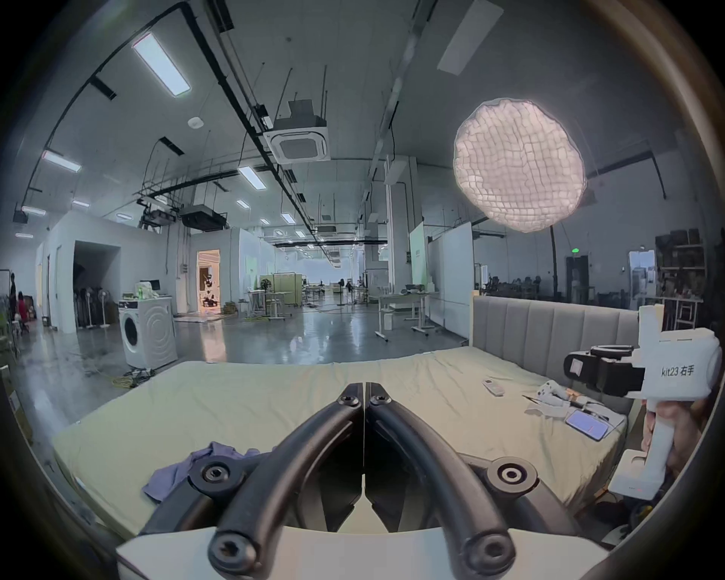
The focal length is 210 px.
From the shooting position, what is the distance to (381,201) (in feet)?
24.50

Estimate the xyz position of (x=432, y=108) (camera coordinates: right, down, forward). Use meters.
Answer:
(1.698, -4.451, 3.820)

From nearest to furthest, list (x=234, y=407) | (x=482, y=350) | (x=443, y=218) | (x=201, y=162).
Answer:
(x=234, y=407) < (x=482, y=350) < (x=201, y=162) < (x=443, y=218)

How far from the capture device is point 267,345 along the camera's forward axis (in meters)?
3.23

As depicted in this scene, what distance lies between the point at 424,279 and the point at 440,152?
470.1 cm

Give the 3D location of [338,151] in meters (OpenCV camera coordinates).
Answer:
(-0.782, -4.408, 5.862)

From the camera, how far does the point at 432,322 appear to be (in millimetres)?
4633

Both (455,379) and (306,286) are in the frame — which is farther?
(306,286)

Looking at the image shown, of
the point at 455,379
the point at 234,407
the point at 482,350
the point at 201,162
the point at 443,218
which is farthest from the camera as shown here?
the point at 443,218

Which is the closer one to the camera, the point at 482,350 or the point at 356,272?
the point at 482,350

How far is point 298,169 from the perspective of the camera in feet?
21.91

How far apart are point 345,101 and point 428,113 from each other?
2.06m

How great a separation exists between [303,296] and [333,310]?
51.56 inches

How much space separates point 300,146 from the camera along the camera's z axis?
2.97 meters

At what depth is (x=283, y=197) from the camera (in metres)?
7.10

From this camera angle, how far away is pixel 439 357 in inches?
47.72

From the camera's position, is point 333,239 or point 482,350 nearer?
point 482,350

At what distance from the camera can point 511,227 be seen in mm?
1195

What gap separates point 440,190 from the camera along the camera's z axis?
7.19 meters

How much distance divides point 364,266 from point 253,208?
4.91 meters

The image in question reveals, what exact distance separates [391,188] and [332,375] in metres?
6.64

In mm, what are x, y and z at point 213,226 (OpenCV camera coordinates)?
(-5179, -2248, 6112)

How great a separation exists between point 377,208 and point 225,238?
18.412 feet
